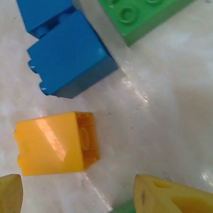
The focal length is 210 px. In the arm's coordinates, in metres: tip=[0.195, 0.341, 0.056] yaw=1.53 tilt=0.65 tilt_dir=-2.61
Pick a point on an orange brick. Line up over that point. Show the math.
Orange brick: pixel (55, 143)
Spot straight below the gripper: (104, 166)
Offset right in the image ≈ -0.018 m
Offset up in the image ≈ 0.016 m
Image right, in the arm's axes = (cos(yaw), sin(yaw)) = (cos(1.53), sin(1.53)) = (0.041, 0.999)
Image up, in the arm's axes = (-sin(yaw), cos(yaw)) = (-0.999, 0.041)
Move = offset right × image right + offset up × image up = -0.018 × (0.041, 0.999) + 0.016 × (-0.999, 0.041) = (-0.017, -0.017) m
Target = tip + move = (0.195, 0.341) + (-0.017, -0.017) = (0.178, 0.324) m
Length of the move = √((-0.017)² + (-0.017)²) = 0.024 m
Lined up before moving (within 0.02 m)? 0.024 ≥ 0.02, so no
